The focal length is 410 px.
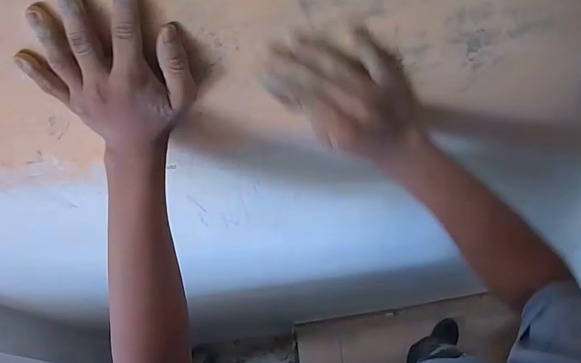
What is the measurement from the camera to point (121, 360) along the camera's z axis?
333mm

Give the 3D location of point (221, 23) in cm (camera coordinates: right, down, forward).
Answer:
(-4.6, -11.8, 28.5)

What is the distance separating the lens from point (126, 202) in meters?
0.328

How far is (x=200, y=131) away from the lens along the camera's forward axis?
39.3 centimetres

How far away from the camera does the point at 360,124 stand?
0.342 meters

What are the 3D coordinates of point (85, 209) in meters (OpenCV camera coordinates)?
(-0.249, 0.028, 0.460)

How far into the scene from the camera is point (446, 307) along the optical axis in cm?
151.6

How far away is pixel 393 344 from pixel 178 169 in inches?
51.34

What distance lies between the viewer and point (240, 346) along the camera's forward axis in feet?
5.570

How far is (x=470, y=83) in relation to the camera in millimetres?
374

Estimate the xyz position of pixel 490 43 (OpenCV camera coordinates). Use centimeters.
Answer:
(18.2, -13.0, 32.6)

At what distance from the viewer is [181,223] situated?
1.773ft

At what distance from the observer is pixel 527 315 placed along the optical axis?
311 mm
